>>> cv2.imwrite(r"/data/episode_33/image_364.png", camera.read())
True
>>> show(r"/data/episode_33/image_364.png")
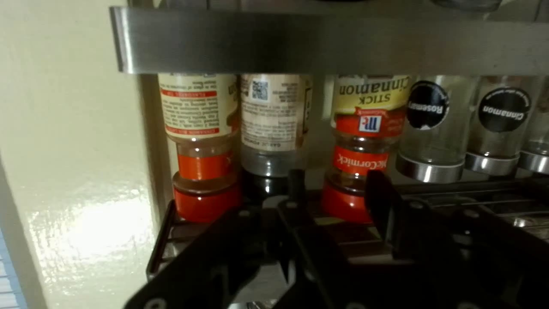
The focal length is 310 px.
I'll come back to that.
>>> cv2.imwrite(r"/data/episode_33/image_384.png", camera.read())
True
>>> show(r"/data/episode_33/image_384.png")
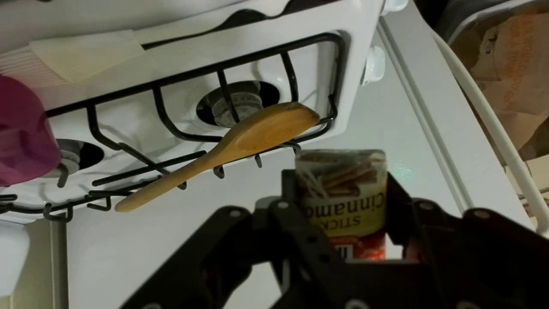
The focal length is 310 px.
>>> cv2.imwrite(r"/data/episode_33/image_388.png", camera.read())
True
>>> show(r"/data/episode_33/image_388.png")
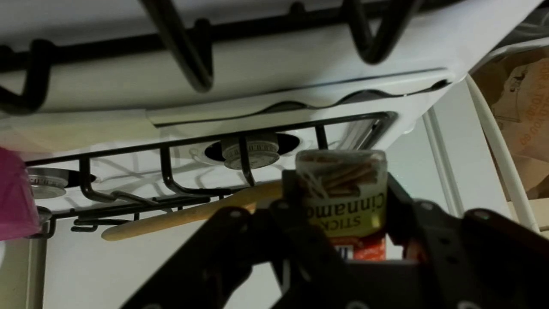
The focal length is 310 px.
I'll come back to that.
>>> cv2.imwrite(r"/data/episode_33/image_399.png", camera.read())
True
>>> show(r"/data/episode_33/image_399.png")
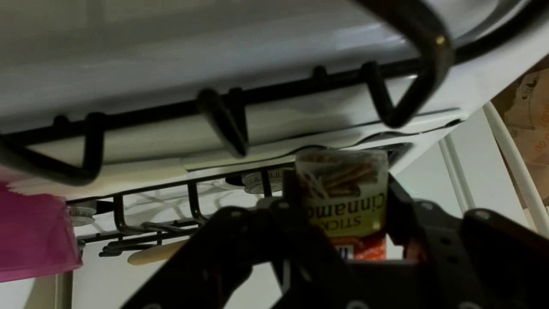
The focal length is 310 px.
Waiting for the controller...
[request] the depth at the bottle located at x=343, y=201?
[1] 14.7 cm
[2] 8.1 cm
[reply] 1
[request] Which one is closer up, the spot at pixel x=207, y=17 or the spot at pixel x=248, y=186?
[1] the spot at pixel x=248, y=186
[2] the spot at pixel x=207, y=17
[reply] 2
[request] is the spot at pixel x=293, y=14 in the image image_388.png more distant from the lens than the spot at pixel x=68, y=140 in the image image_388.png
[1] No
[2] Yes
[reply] 1
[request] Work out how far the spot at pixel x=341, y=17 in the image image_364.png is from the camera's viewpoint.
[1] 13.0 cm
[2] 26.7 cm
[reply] 1
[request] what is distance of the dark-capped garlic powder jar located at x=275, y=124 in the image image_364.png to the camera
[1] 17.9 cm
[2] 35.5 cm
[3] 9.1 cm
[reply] 1
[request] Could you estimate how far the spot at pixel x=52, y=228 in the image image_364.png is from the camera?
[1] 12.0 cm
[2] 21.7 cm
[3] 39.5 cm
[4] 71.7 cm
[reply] 2
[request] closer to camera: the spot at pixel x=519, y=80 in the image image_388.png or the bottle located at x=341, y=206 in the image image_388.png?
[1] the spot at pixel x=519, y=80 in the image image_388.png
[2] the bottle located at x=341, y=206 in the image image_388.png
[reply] 2
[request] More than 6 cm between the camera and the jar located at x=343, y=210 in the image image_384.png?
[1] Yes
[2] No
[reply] 1
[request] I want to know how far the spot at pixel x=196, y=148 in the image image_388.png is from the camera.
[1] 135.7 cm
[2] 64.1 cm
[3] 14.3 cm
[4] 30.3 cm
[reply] 4
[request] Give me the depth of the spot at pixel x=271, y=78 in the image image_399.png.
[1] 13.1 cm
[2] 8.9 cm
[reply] 1
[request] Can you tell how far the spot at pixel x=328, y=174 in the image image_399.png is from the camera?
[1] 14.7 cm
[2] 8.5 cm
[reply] 1
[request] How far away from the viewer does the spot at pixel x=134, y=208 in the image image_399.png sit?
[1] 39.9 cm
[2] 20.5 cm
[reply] 1
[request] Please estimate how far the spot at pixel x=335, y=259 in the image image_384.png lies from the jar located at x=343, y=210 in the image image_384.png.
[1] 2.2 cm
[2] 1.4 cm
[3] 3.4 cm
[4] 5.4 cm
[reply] 4
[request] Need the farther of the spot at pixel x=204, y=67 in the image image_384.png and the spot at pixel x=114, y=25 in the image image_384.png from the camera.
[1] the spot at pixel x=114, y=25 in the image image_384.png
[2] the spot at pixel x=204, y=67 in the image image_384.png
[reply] 2
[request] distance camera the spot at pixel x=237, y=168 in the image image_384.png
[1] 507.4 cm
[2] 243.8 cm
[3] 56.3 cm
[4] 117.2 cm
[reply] 3
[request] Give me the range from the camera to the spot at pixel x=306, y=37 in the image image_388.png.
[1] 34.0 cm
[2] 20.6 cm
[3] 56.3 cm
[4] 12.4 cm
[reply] 4
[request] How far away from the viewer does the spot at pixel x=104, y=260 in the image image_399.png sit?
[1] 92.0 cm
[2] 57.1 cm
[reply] 2
